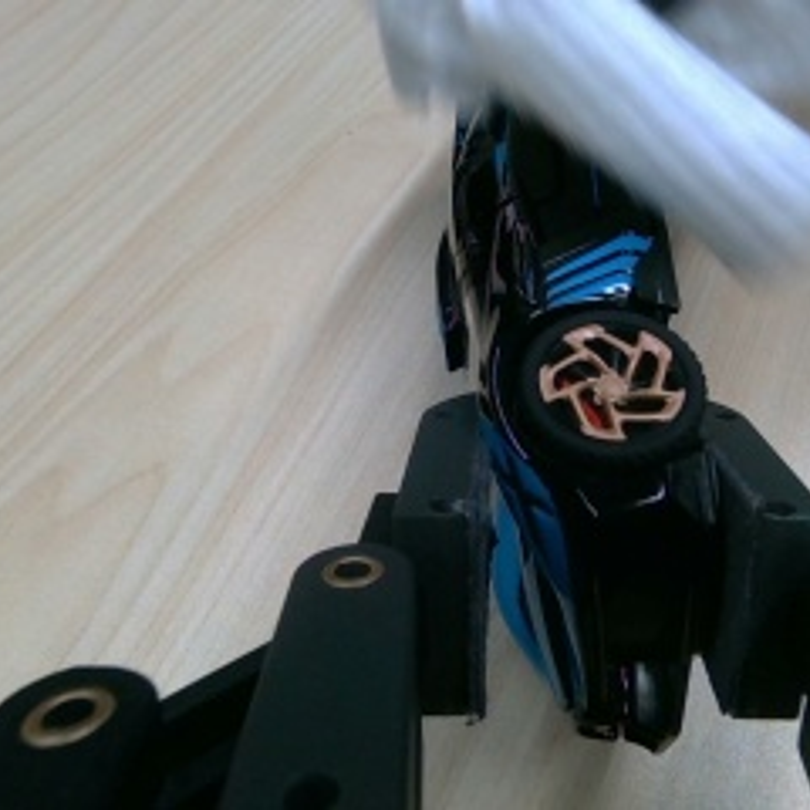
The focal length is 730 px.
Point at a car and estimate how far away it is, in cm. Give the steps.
Position in the image: (555, 244)
Edges: (488, 444), (706, 399)
Span in the image = sqrt((706 - 488)**2 + (444 - 399)**2) = 223 px
Physical span ~ 2.6 cm
Distance from the camera = focal length * physical span / span in the image = 730 * 2.6 / 223 = 8.5 cm
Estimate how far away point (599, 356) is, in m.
0.082
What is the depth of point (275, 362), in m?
0.171
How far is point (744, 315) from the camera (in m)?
0.171
